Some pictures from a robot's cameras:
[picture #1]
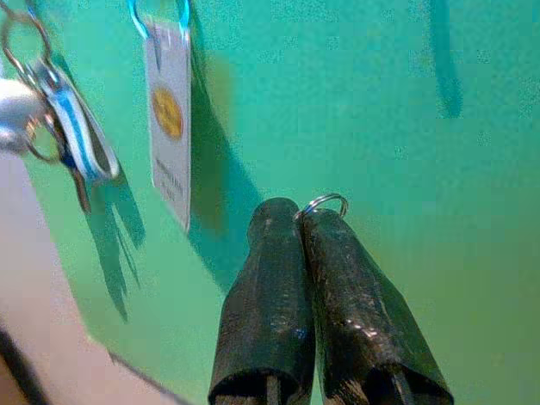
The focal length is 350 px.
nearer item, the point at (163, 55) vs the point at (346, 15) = The point at (346, 15).
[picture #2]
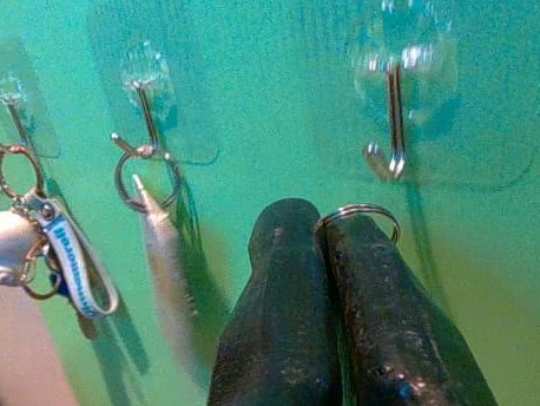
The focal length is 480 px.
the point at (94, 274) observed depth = 9.0 inches.
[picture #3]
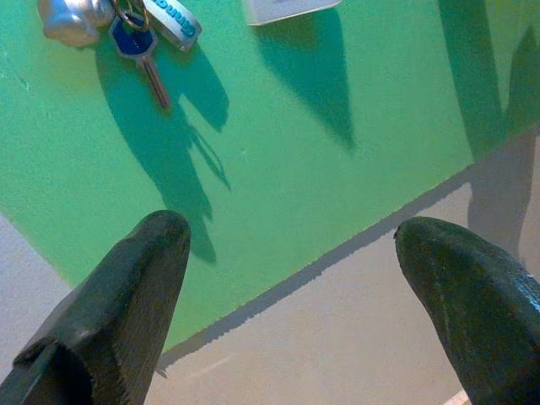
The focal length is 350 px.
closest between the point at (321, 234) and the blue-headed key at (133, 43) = The blue-headed key at (133, 43).
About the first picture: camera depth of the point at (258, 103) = 5.0 inches.
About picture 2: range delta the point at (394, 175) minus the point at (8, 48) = -3.7 inches.
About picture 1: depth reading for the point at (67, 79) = 7.0 inches.
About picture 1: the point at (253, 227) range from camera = 3.4 inches.
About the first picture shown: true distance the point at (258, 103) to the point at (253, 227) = 2.3 inches.
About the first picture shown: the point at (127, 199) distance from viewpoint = 7.9 inches.
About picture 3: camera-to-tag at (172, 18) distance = 6.1 inches.
